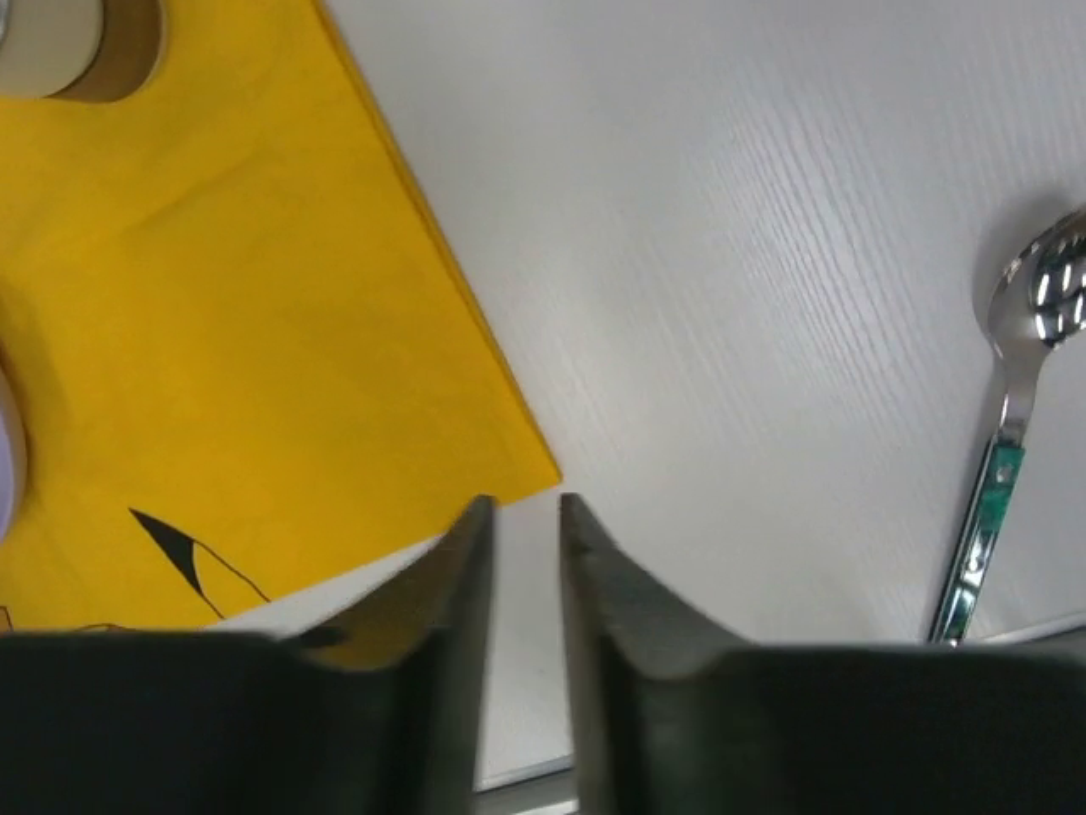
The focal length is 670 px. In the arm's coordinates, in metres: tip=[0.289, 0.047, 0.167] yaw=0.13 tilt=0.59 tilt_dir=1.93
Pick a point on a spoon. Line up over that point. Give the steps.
Spoon: at (1002, 442)
Going straight down, the gripper lands at: (583, 358)
Error right in the picture ~ 0.180 m
Error up in the picture ~ -0.030 m
Picture right, in the arm's axes = (cos(yaw), sin(yaw)) = (cos(0.13), sin(0.13)) = (0.992, 0.130)
Picture up, in the arm's axes = (-sin(yaw), cos(yaw)) = (-0.130, 0.992)
Move = error right * picture right + error up * picture up = 0.180 * (0.992, 0.130) + (-0.030) * (-0.130, 0.992) = (0.182, -0.006) m
Goal = tip + move = (0.289, 0.047) + (0.182, -0.006) = (0.471, 0.041) m
Distance to move = sqrt(0.182**2 + (-0.006)**2) = 0.182 m
Lined up to begin with (within 0.02 m)? 0.182 >= 0.02, so no
